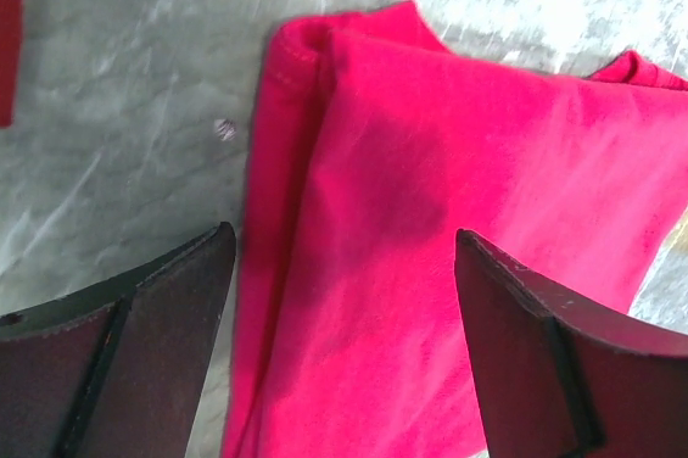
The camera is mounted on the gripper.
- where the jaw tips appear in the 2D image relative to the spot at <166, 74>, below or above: below
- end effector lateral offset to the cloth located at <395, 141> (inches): 0.6 right
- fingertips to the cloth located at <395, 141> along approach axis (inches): 0.8
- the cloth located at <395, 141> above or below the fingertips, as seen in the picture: above
